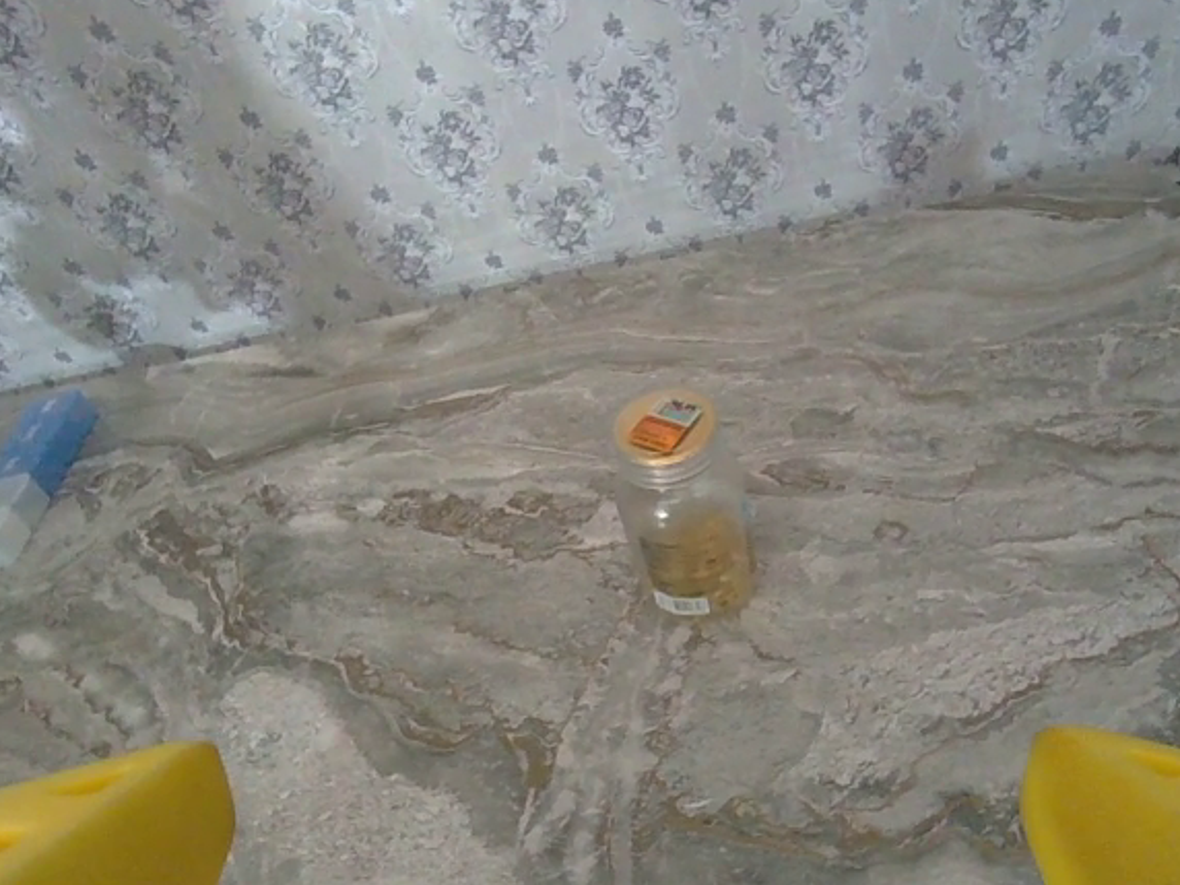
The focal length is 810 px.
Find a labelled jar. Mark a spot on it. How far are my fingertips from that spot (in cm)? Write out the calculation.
Where the fingertips would meet: at (626, 774), depth ≈ 9.3 cm
Labelled jar: at (681, 498), depth ≈ 28.9 cm
Ahead = object depth − fingertip depth = 28.9 − 9.3 = 19.6 cm
Right of the fingertips ≈ 2.2 cm
Down from the fingertips ≈ -2.5 cm
Total distance = √(ahead² + right² + down²) = √(19.6² + 2.2² + (-2.5)²) = 19.9 cm
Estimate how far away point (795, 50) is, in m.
0.482
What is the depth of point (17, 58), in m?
0.473
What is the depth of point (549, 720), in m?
0.323
